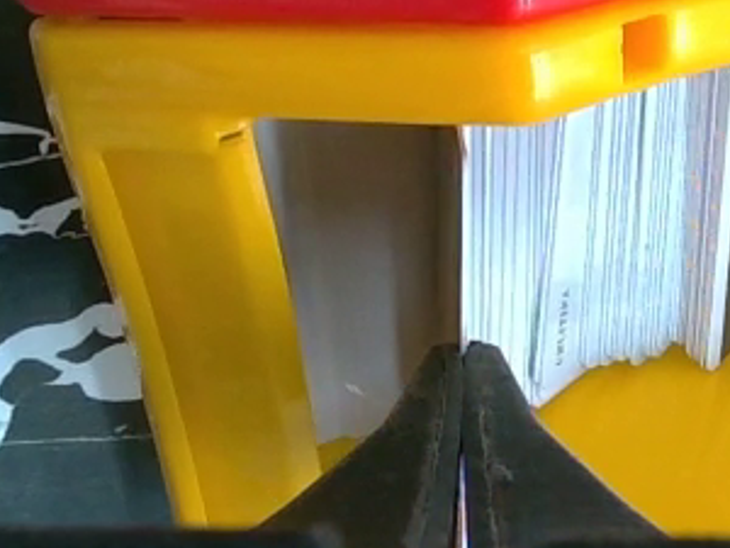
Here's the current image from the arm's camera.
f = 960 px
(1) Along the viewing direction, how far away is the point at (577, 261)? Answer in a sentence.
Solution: I'd estimate 7.9 in.
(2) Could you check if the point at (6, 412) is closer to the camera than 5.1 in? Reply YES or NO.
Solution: NO
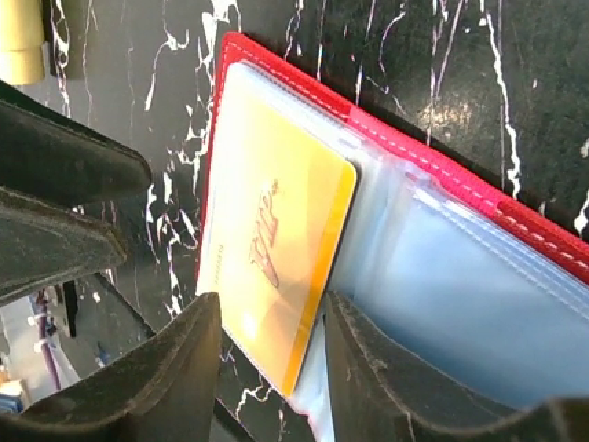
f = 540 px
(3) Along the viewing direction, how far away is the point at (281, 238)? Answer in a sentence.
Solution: I'd estimate 6.1 in.
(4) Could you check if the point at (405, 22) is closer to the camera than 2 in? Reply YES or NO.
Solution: NO
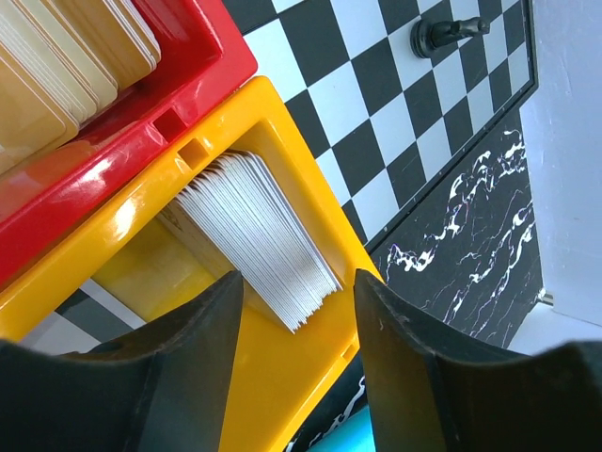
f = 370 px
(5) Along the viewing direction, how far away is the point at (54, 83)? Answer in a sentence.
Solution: I'd estimate 4.6 in.
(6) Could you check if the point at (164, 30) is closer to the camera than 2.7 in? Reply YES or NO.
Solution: NO
